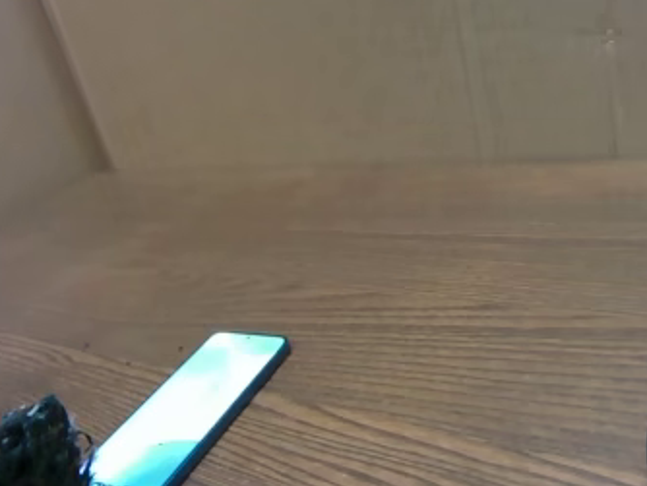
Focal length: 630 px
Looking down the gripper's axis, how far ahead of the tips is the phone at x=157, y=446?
About 21.7 centimetres.
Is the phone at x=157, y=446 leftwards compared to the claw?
Yes.
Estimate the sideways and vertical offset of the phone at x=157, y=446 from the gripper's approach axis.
15.1 centimetres to the left; 22.6 centimetres down.
